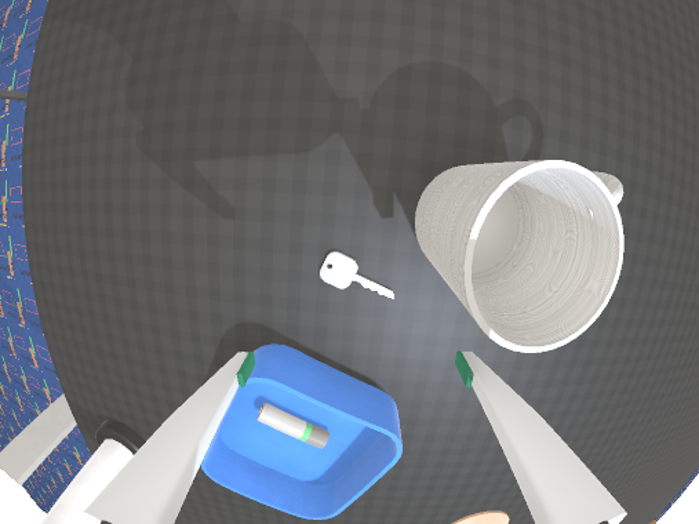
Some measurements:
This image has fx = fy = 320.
(1) How far into the scene is the spot at pixel (48,335), counting from the camera, in cm? Leave out the unit.
Solution: 27.3
(2) How far off is the spot at pixel (377,290) from whoever took this picture, in cm? Leave out the unit.
Solution: 23.7
(3) what is distance of the battery seen at (292,426) to the camera
[cm] Leave out the unit.
Solution: 25.6
(4) Is the mug seen at (525,247) nearer the camera than the tray seen at (291,461) is?
Solution: Yes
(5) Tell me the distance from the camera to the spot at pixel (621,384). [cm] Leave out the unit.
Solution: 26.2
